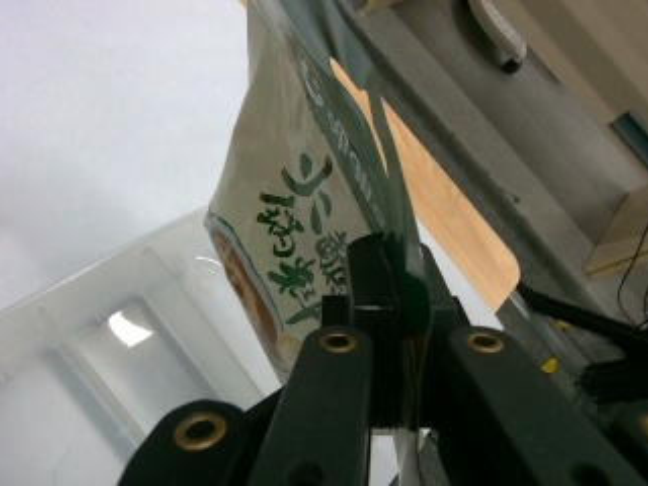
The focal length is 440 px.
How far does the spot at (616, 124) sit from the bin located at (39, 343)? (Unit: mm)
1344 millimetres
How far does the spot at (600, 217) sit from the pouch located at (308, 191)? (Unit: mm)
1734 millimetres
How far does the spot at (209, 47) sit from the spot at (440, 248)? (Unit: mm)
256 millimetres
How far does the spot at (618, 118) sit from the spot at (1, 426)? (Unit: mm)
1369 millimetres
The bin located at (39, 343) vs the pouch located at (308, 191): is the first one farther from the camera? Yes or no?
Yes
